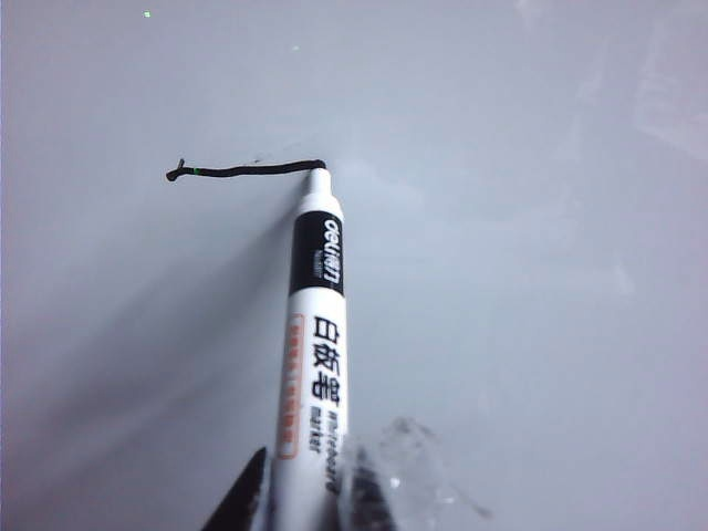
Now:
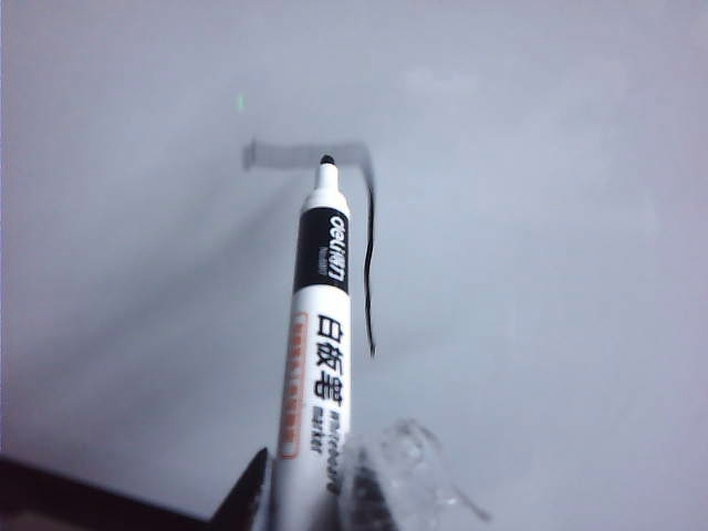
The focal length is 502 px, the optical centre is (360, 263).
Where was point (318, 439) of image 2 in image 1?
moved
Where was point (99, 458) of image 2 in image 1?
out of view
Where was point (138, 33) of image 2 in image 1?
out of view
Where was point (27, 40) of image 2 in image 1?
out of view
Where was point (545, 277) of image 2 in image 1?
[522, 313]
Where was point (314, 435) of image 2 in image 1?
moved
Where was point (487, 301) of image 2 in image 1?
[447, 351]
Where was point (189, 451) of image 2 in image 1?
out of view
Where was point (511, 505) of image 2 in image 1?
out of view
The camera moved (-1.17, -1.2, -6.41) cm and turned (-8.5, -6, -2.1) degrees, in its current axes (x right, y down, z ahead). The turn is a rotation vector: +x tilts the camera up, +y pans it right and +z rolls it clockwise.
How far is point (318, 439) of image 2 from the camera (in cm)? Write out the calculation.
Same point in image 1: it moved, so can't triangulate
Depth: about 9.6 cm
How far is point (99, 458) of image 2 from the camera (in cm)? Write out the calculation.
Same point in image 1: out of view, so can't triangulate
Depth: about 45.0 cm
